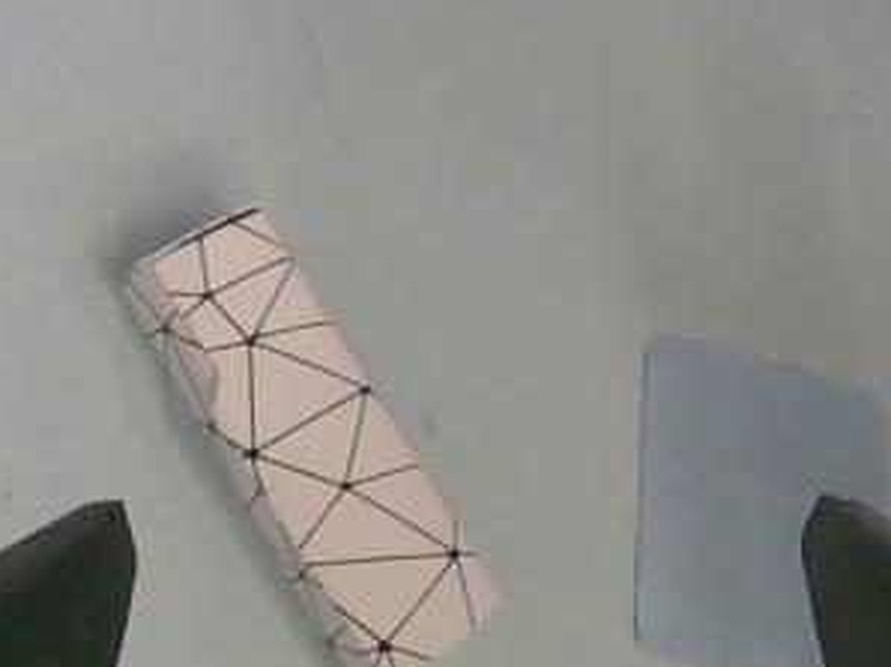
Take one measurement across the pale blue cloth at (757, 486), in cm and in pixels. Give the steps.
True span ≈ 13.5 cm
Edge pixels: (732, 661), (776, 365)
Span in pixels = √((776 − 732)² + (661 − 365)²) = 299 px
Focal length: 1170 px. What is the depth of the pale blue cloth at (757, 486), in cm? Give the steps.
Depth = focal length × true span ÷ span in pixels = 1170 × 13.5 ÷ 299 = 52.8 cm
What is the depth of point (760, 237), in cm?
55.1
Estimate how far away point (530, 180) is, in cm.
49.8
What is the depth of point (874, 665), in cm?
12.4
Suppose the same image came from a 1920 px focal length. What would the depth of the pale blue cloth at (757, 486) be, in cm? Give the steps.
Depth = focal length × true span ÷ span in pixels = 1920 × 13.5 ÷ 299 = 86.7 cm
